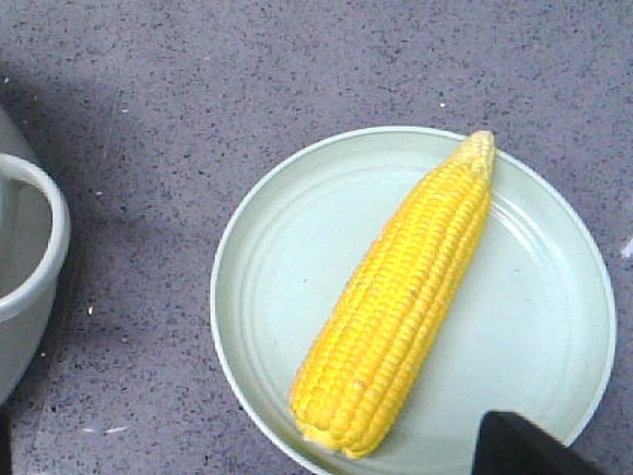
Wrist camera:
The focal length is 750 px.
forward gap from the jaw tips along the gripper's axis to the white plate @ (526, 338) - 24.5 cm
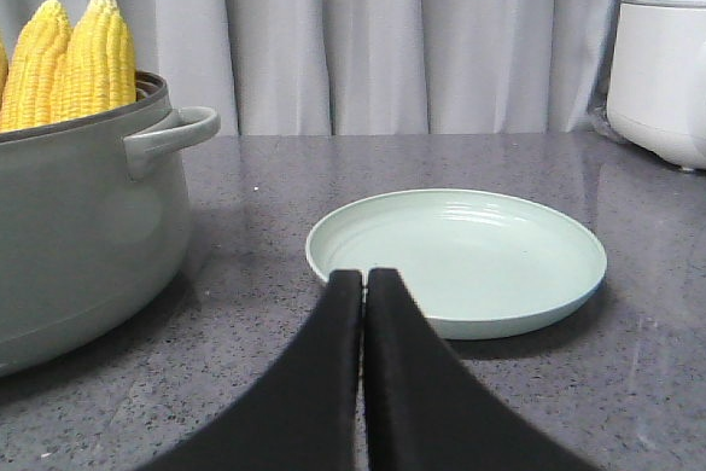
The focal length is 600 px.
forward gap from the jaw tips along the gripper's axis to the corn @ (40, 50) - 32.7 cm
